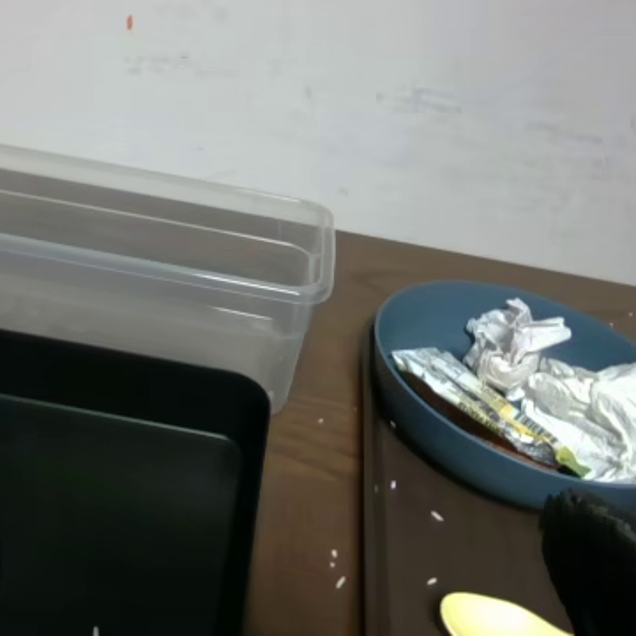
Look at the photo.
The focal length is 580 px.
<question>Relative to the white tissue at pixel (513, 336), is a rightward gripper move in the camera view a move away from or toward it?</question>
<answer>toward</answer>
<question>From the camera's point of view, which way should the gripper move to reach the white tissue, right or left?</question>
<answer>right</answer>
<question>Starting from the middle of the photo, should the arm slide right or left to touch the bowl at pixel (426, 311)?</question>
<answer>right</answer>
